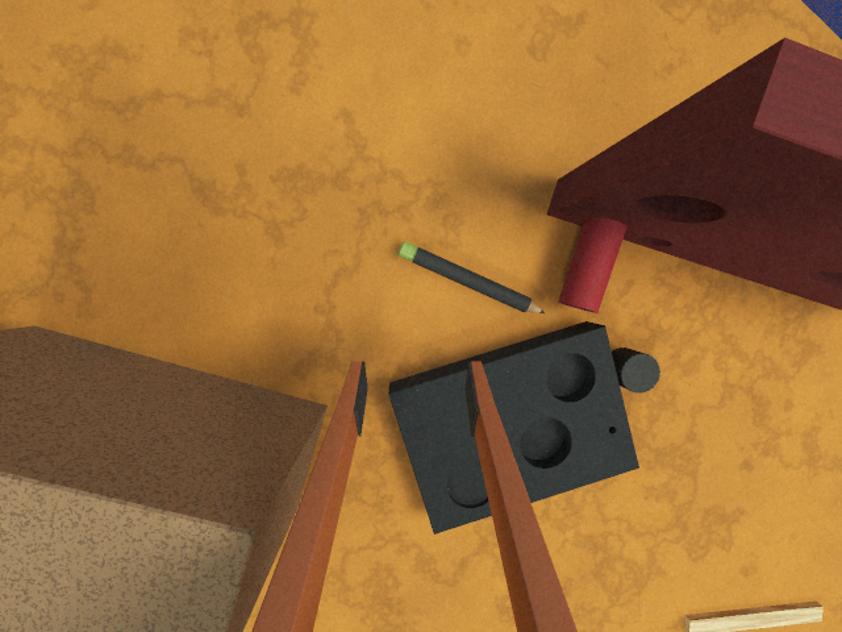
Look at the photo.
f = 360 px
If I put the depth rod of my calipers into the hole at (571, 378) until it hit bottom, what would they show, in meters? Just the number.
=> 0.011
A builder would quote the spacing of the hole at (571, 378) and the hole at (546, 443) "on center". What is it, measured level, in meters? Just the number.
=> 0.041
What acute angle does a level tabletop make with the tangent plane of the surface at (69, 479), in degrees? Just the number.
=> 89
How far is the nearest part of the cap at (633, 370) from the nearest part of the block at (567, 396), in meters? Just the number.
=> 0.003
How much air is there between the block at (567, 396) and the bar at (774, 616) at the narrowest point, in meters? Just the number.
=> 0.135
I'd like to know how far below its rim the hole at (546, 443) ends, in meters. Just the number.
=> 0.010
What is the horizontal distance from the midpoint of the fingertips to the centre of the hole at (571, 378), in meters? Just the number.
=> 0.093
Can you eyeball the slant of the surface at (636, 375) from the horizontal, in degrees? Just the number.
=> 0
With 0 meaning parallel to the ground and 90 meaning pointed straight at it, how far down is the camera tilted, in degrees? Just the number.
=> 83
